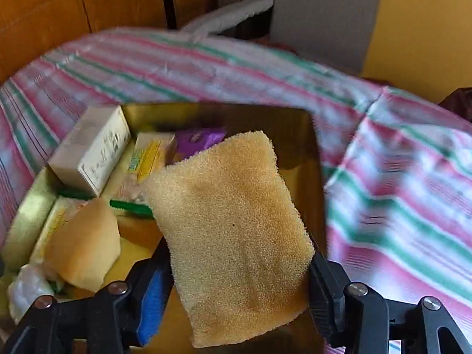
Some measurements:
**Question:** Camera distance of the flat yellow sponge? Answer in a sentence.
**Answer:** Judging by eye, the flat yellow sponge is 96 millimetres from the camera.

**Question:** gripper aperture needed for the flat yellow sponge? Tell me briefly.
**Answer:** The flat yellow sponge is approximately 53 millimetres in width.

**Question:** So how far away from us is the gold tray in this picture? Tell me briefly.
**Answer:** The depth at the gold tray is 272 millimetres.

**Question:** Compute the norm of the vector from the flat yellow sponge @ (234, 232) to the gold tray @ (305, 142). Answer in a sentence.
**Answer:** As the crow flies, the flat yellow sponge to the gold tray is 197 millimetres.

